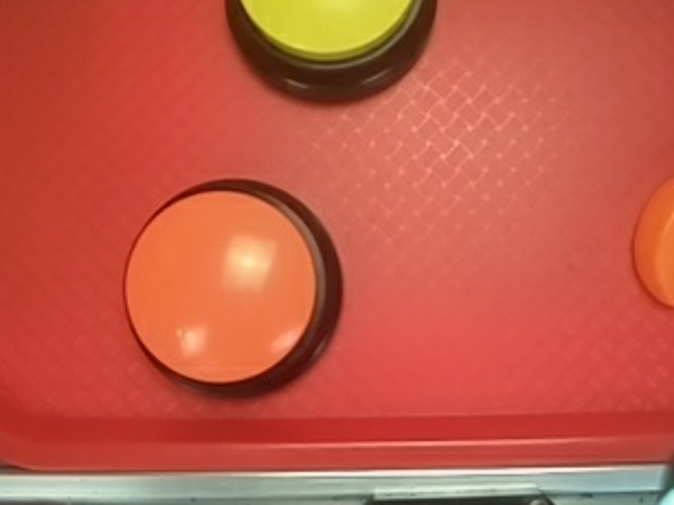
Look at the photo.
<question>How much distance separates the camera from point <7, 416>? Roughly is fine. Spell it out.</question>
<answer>Two hundred ninety-nine millimetres.</answer>
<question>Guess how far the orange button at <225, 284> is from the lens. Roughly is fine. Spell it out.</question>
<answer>Two hundred sixty-nine millimetres.</answer>
